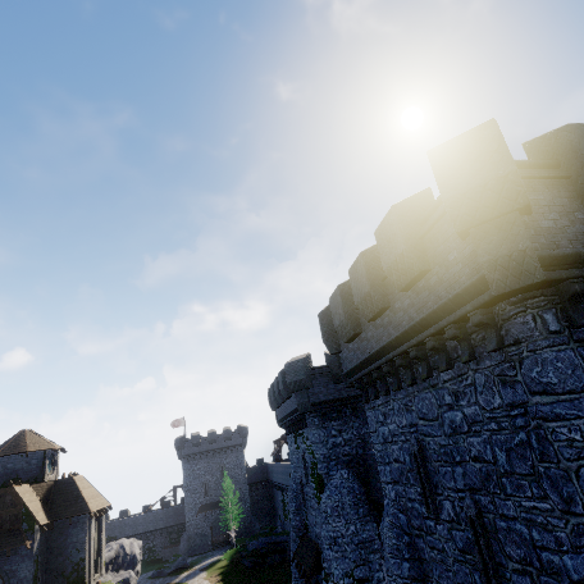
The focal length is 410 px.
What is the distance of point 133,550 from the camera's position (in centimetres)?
4449

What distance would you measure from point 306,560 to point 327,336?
17.4 metres

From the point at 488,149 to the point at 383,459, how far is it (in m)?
11.1

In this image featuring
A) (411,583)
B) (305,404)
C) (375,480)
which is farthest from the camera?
(305,404)

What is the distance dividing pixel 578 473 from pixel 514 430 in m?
1.39

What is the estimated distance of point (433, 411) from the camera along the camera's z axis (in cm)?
1060

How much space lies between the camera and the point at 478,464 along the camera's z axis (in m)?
8.90

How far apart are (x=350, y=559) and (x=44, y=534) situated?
28.2 meters

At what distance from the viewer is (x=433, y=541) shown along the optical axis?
11.3 m

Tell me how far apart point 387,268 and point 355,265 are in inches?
87.8

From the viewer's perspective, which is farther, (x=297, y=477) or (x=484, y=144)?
(x=297, y=477)

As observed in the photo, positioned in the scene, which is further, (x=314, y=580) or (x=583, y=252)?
(x=314, y=580)

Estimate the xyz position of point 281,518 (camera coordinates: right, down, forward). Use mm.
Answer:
(-1272, 34794, 64652)

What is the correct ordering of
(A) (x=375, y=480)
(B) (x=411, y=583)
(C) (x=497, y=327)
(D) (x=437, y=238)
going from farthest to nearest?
(A) (x=375, y=480) > (B) (x=411, y=583) > (D) (x=437, y=238) > (C) (x=497, y=327)

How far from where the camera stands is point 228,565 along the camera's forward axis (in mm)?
52801

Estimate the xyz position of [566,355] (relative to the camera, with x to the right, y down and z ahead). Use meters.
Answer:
(4.84, 1.11, 6.78)

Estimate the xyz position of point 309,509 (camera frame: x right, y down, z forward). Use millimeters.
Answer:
(1310, 14362, 27584)

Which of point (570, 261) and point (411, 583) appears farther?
point (411, 583)

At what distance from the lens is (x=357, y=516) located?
2293 centimetres

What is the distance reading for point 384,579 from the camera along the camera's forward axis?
2235 cm

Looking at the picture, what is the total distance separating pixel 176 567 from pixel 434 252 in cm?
6067

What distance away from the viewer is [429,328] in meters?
9.73

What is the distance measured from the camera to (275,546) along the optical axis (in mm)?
50742
